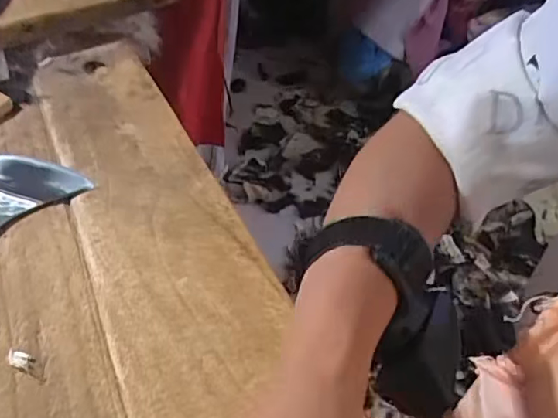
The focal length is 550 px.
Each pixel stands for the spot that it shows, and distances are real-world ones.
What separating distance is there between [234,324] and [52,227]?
156 millimetres

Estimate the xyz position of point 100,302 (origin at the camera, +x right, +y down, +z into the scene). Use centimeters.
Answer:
(-11.5, 6.0, 33.9)

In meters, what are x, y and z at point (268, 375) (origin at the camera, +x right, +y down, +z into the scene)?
(-0.007, 0.094, 0.307)

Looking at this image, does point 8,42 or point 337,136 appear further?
point 337,136

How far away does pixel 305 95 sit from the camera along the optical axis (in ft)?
6.292

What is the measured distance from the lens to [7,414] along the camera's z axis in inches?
11.18

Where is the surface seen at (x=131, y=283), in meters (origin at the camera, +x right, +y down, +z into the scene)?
(-0.097, 0.049, 0.349)

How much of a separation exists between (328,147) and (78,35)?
1.327 m

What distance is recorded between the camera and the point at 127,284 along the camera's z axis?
347 millimetres

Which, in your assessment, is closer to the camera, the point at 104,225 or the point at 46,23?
the point at 104,225

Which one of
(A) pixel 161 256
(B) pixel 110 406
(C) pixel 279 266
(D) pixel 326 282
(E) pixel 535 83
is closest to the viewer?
(D) pixel 326 282

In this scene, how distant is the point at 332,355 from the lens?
0.209 meters

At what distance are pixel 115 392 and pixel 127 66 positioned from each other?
1.091ft

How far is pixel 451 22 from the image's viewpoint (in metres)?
1.640

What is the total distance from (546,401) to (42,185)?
35.4 cm

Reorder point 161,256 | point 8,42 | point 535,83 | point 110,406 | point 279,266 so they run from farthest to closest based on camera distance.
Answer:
point 279,266 > point 8,42 > point 161,256 > point 110,406 > point 535,83

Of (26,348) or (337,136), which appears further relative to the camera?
(337,136)

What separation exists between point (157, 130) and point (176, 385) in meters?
0.232

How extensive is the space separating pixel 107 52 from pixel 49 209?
21.2 cm

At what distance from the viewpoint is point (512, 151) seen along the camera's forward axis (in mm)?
283

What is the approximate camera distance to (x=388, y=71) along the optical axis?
1.800 meters

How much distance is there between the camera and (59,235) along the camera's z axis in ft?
1.231

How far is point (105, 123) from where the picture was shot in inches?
18.07
